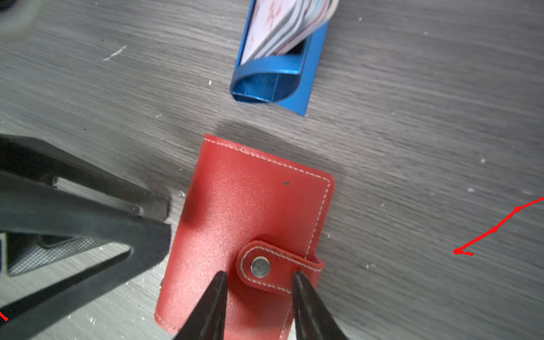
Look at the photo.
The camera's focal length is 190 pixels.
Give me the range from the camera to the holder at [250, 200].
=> It's about 9 cm away.
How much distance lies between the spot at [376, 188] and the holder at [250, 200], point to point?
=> Straight line: 7 cm.
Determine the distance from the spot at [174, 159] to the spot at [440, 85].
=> Straight line: 15 cm.
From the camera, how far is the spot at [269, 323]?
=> Roughly 9 cm.
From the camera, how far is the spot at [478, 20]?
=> Looks like 9 cm.
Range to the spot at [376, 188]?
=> Looks like 10 cm.
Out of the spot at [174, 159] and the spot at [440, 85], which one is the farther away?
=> It's the spot at [174, 159].
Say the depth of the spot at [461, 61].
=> About 9 cm from the camera.
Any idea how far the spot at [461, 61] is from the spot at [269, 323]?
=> That's roughly 15 cm.
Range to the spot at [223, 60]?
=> It's 12 cm away.
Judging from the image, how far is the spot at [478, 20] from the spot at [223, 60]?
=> approx 13 cm
